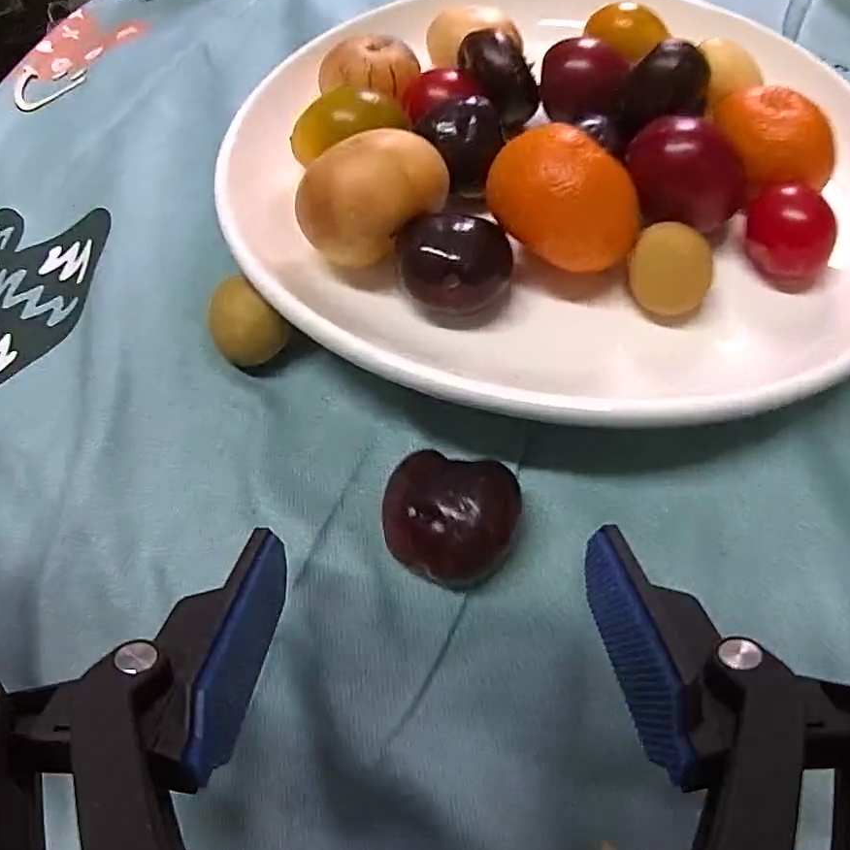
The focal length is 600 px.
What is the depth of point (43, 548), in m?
0.149
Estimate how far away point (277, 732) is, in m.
0.118
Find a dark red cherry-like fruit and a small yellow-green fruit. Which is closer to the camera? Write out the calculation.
Dark red cherry-like fruit: pixel (450, 518), depth ≈ 12.6 cm
Small yellow-green fruit: pixel (246, 319), depth ≈ 16.1 cm
Compare the depths: 12.6 < 16.1
Closer: dark red cherry-like fruit
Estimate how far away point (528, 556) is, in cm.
13.9
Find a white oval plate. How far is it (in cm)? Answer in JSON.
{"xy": [817, 356], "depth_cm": 12.7}
